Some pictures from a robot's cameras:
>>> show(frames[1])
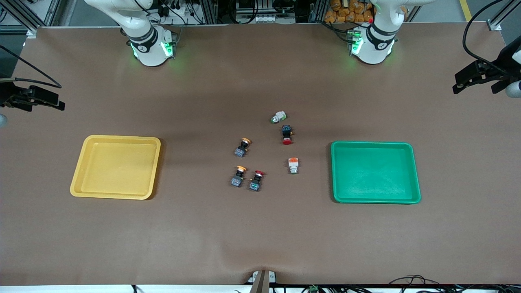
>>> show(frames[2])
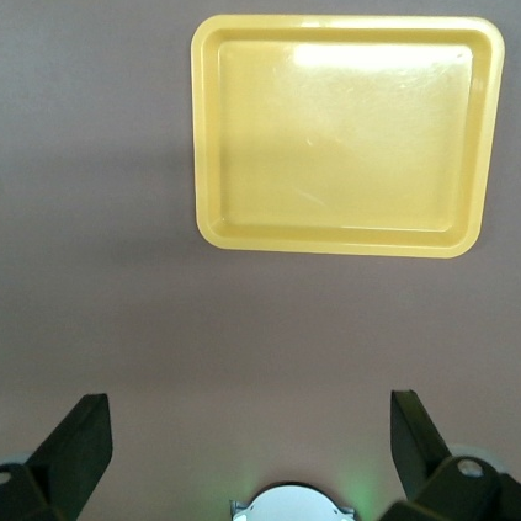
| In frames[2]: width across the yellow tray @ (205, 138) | 33 centimeters |
